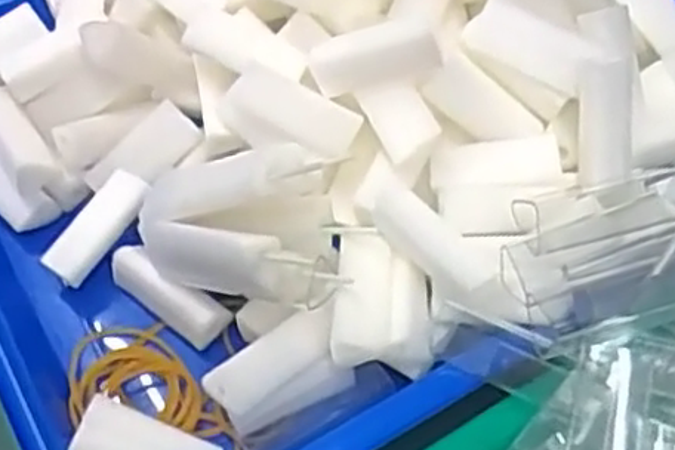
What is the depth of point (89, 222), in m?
0.339
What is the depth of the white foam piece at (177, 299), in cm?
33.5
